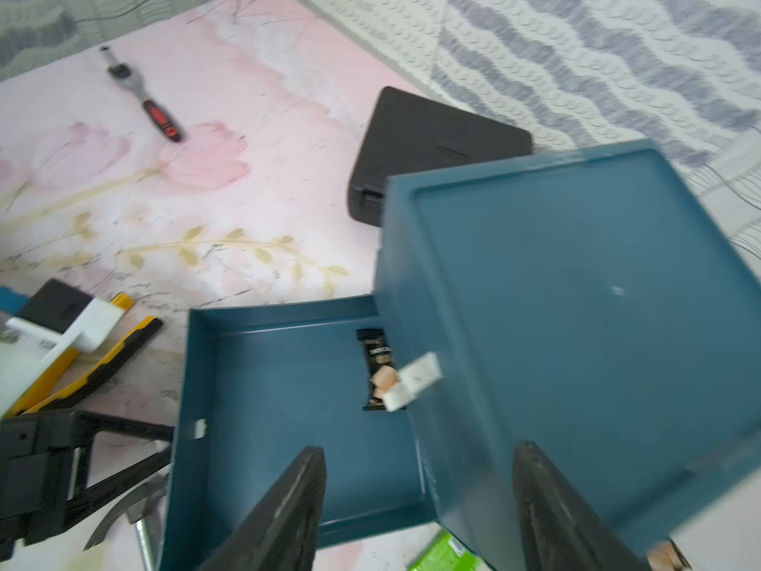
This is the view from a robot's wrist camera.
Is the black packet still farther away than 40 centimeters along the line the tool tip is pointing? Write 1 for yes and 0 for no.
Answer: 0
Estimate how far the black packet sits to the left or right of the gripper tips. Tell me briefly.
Answer: Close to 4.2 centimeters left.
